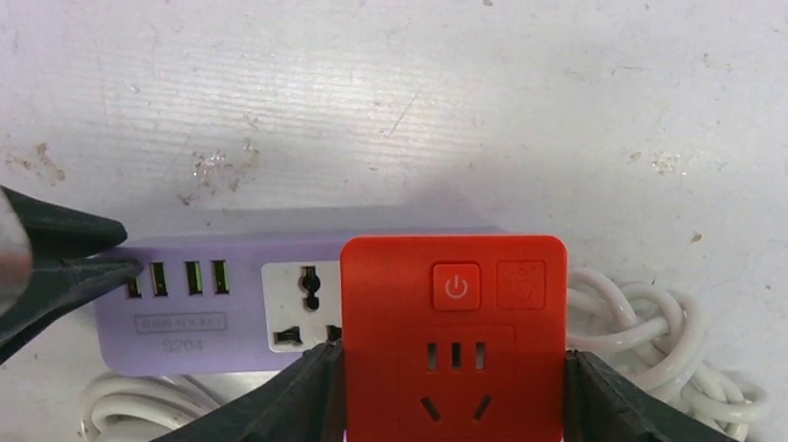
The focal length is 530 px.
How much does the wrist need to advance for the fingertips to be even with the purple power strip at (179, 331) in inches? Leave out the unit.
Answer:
1.2
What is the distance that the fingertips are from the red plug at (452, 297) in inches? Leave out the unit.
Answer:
1.0
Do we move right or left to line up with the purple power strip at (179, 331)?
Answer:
left
